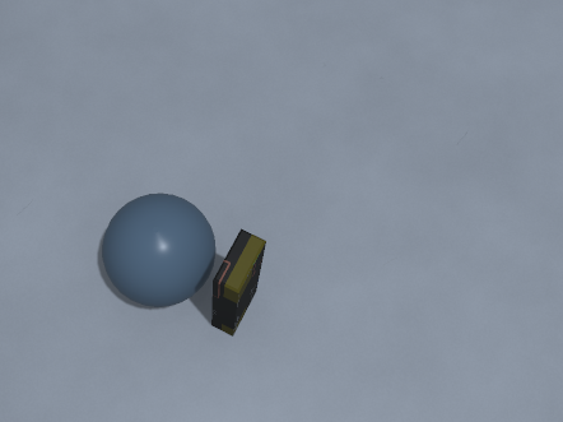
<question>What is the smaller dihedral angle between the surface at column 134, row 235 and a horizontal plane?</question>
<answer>22 deg</answer>
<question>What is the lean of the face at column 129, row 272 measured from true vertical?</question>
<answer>39 deg</answer>
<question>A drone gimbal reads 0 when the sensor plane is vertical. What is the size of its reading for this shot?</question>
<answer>67 deg</answer>
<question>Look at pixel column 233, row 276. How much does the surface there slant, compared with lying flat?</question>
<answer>0 deg</answer>
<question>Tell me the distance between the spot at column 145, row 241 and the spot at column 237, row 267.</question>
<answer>4 cm</answer>
